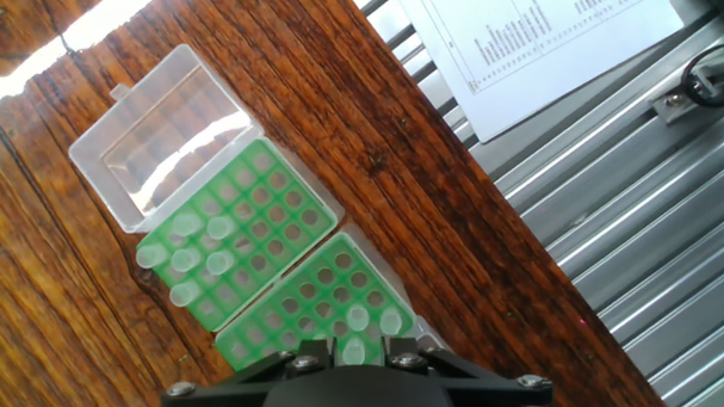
[request] From where the camera is, is the point at (x=137, y=394) the more distant one compared to the point at (x=173, y=233)?
[reply] Yes.
[request] Need depth of the point at (x=480, y=24) from the camera.
[reply] 0.507 m.
[request] What distance separates the point at (x=425, y=285) from the camera?
[reply] 0.518 m.
[request] Which of these is closer to the viewer: the point at (x=345, y=333) or the point at (x=599, y=131)?
[reply] The point at (x=345, y=333).
